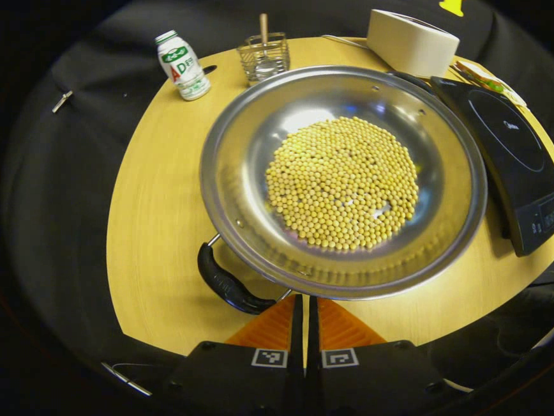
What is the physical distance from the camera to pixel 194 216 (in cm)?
23.6

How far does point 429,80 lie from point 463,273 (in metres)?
0.403

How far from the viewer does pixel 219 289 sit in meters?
0.146

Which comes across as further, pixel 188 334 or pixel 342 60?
pixel 342 60

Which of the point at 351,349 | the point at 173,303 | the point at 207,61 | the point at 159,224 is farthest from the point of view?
the point at 207,61

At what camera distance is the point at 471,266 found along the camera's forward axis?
147mm

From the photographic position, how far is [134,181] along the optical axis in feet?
0.919

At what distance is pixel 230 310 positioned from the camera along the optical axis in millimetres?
191

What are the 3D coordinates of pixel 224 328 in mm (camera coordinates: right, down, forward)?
(-62, 149, 184)

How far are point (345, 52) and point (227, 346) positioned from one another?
0.595 m

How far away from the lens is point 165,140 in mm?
300

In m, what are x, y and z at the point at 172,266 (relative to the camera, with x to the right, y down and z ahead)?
(-0.131, 0.080, 0.218)

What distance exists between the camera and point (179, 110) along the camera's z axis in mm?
327

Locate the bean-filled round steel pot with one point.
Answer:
(229, 161)

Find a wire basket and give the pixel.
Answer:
(263, 57)

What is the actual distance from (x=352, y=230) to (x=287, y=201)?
0.221ft

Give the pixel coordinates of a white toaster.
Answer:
(412, 43)

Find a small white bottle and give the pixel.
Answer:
(182,65)

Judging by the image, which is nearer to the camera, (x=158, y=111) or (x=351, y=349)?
(x=351, y=349)

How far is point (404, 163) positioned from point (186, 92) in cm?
38.3

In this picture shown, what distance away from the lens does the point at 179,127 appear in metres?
0.306
